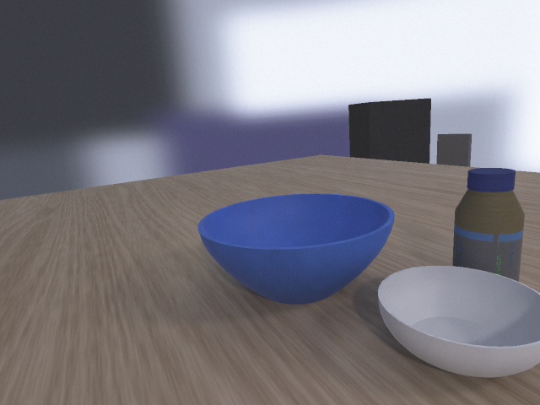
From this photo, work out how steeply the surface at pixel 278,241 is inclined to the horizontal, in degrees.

49°.

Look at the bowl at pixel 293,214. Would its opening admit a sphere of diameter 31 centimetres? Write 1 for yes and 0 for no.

0

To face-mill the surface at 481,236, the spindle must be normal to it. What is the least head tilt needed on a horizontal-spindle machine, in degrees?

1°.

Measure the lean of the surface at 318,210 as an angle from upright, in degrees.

24°.

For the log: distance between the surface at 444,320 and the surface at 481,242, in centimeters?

6 centimetres.

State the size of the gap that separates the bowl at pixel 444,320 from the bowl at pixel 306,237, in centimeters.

2 centimetres.

